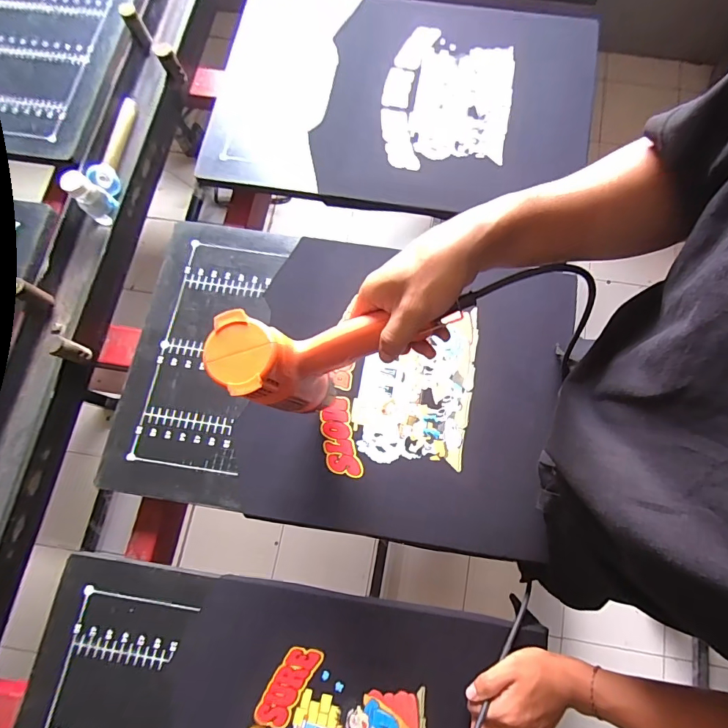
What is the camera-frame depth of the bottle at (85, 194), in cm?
57.4
